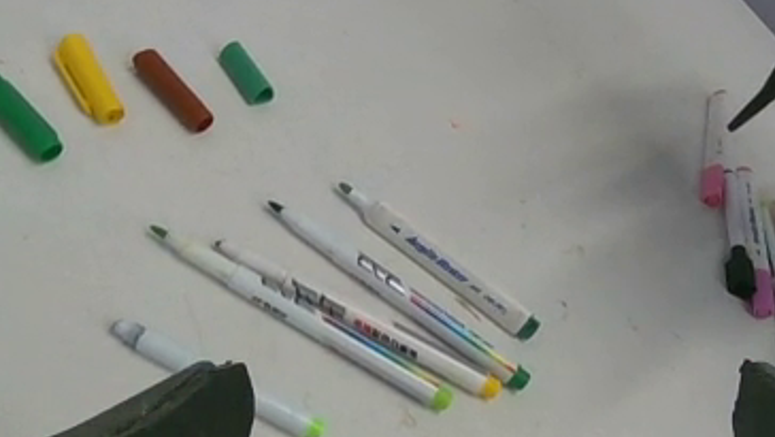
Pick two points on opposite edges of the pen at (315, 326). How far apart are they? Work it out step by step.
Actual size ≈ 13.5 cm
Edges: (151, 228), (447, 404)
Size in pixels = √((447 - 151)² + (404 - 228)²) = 344 px
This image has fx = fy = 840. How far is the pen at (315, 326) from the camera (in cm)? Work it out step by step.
Distance = focal length × actual size / size in pixels = 840 × 13.5 / 344 = 33.0 cm
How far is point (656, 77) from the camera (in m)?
0.587
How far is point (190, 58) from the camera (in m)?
0.384
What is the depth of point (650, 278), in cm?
45.9
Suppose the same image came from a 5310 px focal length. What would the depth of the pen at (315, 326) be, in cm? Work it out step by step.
Distance = focal length × actual size / size in pixels = 5310 × 13.5 / 344 = 208.4 cm
